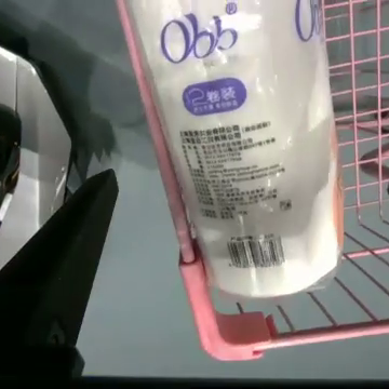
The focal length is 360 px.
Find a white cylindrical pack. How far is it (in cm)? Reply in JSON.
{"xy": [247, 162], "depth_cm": 15.5}
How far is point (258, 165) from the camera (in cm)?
15.6
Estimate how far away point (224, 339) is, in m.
0.217
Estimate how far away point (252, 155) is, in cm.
15.4
